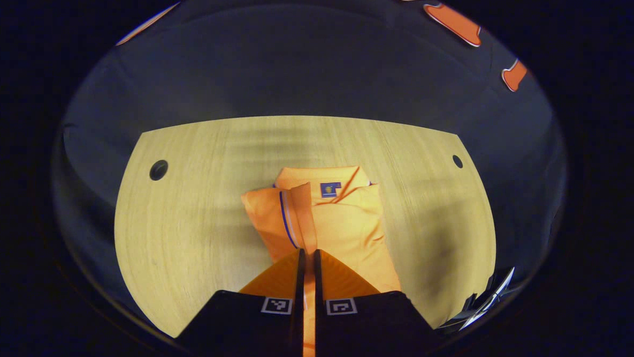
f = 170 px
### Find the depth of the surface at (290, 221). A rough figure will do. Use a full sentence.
The range from the camera to the surface at (290, 221) is 17cm.

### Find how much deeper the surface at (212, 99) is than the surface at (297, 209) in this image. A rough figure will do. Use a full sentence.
Relative to the camera, the surface at (212, 99) is deeper than the surface at (297, 209) by 11cm.

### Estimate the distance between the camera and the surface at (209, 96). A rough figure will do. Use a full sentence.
From the viewpoint of this photo, the surface at (209, 96) is 27cm away.

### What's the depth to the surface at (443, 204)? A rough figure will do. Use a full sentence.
In this image, the depth of the surface at (443, 204) is roughly 33cm.

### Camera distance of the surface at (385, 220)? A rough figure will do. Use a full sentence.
The distance between the lens and the surface at (385, 220) is 30cm.

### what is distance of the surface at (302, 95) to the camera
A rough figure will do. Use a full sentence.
The z-distance from the camera to the surface at (302, 95) is 32cm.

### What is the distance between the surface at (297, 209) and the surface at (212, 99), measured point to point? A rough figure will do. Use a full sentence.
The vector from the surface at (297, 209) to the surface at (212, 99) has a length of 33cm.

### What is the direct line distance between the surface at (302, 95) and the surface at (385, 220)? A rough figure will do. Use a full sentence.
The direct distance between the surface at (302, 95) and the surface at (385, 220) works out to 33cm.

